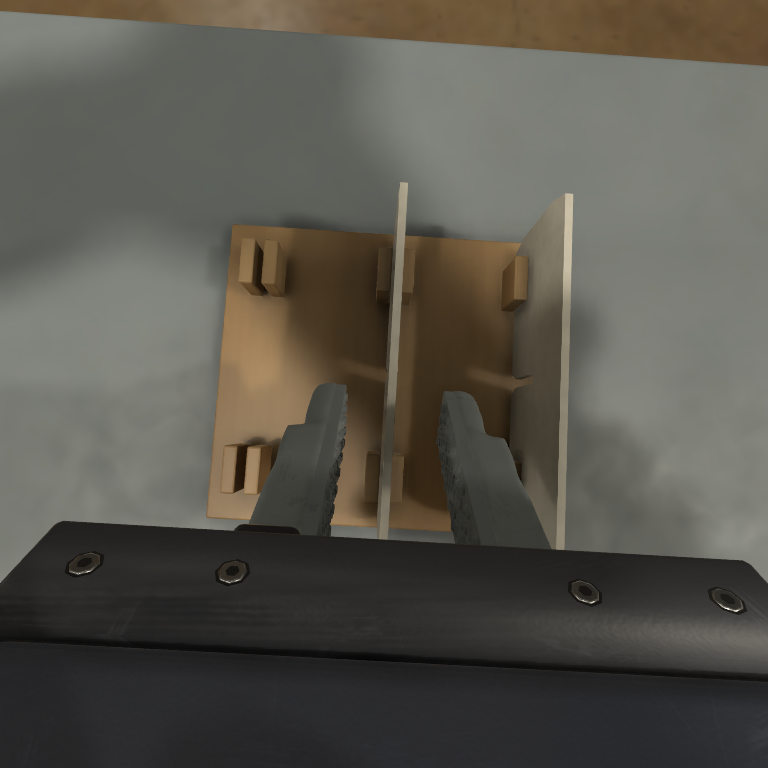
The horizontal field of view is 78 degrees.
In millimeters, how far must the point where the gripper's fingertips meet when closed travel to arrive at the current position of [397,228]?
66

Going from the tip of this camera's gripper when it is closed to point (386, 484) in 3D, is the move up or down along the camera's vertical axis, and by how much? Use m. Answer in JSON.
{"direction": "down", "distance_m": 0.024}

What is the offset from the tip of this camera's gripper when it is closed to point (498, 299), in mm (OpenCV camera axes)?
(52, -51, 66)

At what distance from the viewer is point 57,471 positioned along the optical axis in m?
0.226

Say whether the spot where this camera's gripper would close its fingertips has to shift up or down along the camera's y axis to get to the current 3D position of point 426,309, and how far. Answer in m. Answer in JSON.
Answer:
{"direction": "up", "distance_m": 0.046}

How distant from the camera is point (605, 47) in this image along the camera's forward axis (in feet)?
3.839

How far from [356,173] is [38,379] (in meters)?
0.186

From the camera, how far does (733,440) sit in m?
0.234

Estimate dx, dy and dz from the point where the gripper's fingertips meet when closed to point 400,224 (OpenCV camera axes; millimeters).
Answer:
(3, -67, 6)

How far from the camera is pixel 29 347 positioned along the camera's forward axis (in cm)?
23.1

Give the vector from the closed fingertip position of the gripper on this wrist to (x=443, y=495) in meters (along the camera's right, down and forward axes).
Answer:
(0.025, 0.042, 0.058)

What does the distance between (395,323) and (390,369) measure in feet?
0.054

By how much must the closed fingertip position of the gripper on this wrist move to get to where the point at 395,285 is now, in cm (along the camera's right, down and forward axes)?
(0.1, -4.5, 0.4)

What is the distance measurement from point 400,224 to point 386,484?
92 millimetres

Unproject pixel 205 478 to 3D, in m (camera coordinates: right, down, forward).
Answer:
(-0.085, 0.045, 0.227)

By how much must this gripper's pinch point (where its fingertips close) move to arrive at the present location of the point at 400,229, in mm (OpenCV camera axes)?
(3, -65, 6)

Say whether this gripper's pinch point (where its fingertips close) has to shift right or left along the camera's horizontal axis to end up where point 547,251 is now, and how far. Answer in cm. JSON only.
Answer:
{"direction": "right", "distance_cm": 6.1}

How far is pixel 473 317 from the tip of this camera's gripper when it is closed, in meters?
0.087

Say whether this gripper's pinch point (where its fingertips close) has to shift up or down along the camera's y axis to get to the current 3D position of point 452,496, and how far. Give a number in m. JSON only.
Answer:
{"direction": "down", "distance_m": 0.020}

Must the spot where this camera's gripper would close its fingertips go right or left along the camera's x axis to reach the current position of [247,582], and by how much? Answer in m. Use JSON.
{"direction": "left", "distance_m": 0.022}
